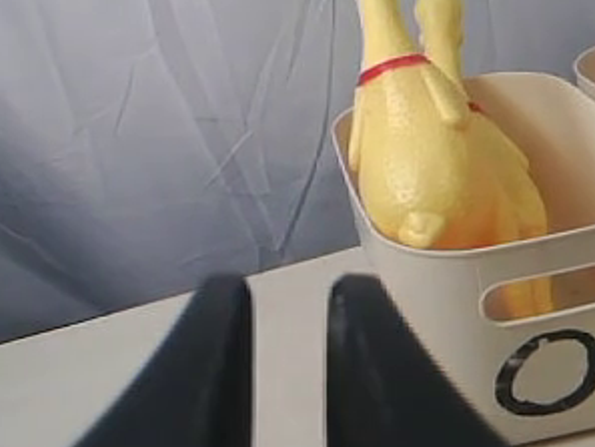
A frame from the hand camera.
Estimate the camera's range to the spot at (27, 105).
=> 91.1 cm.
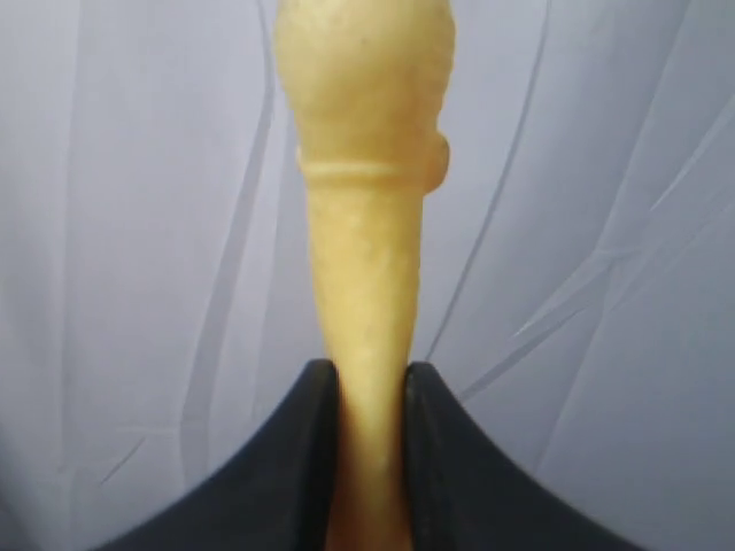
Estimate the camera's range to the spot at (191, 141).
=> 37.8 cm.
